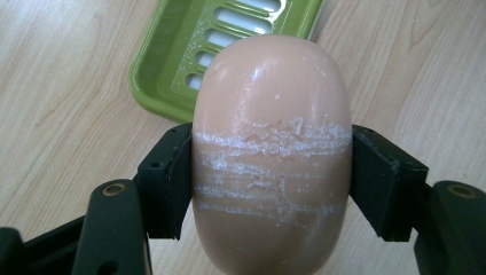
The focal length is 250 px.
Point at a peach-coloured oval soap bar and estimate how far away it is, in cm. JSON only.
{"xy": [272, 135], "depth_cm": 7.3}
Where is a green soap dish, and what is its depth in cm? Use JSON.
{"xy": [196, 25], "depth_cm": 17.6}
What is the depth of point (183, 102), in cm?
16.8
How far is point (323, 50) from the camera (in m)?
0.085
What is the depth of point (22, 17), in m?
0.200
